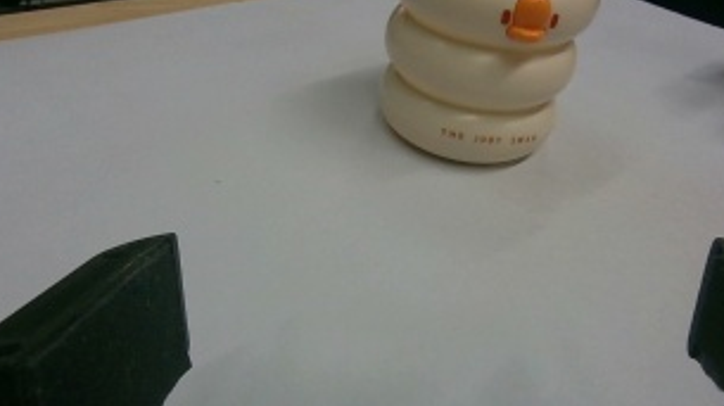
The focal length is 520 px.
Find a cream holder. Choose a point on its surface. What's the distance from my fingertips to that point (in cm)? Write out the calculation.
Where the fingertips would meet: pixel (433, 269), depth ≈ 11.4 cm
Cream holder: pixel (487, 20), depth ≈ 22.5 cm
Ahead = object depth - fingertip depth = 22.5 - 11.4 = 11.1 cm
Right of the fingertips ≈ 3.3 cm
Down from the fingertips ≈ -10.2 cm
Total distance = √(ahead² + right² + down²) = √(11.1² + 3.3² + (-10.2)²) = 15.4 cm
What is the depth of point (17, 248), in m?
0.20
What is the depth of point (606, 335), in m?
0.21
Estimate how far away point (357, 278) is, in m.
0.21
